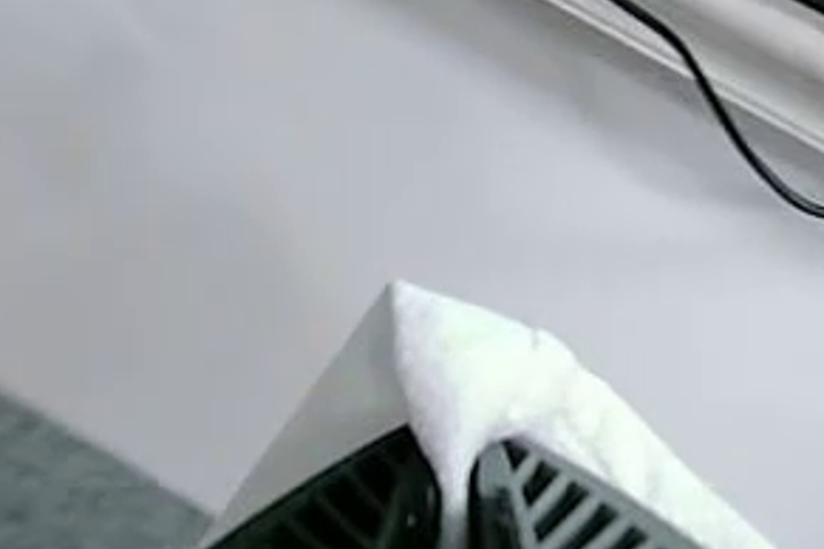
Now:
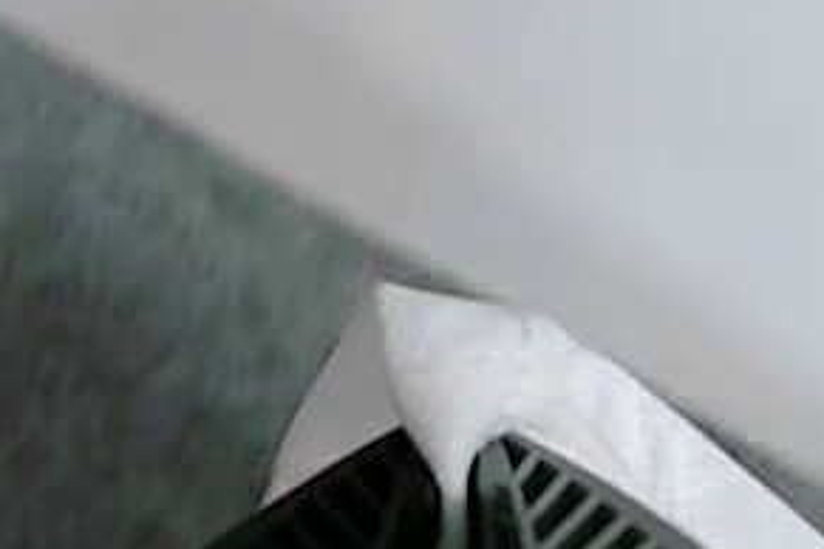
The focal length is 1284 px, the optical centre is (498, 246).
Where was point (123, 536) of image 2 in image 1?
out of view
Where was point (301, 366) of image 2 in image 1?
out of view
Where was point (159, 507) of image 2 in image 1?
out of view
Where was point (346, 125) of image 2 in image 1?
hidden
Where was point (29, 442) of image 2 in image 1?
out of view
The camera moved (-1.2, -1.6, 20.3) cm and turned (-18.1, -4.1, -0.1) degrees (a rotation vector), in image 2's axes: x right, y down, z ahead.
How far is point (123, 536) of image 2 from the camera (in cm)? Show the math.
Match in image 1: out of view, so can't triangulate
Estimated depth ≈ 20.7 cm
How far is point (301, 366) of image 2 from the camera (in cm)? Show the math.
Match in image 1: out of view, so can't triangulate
Estimated depth ≈ 23.6 cm
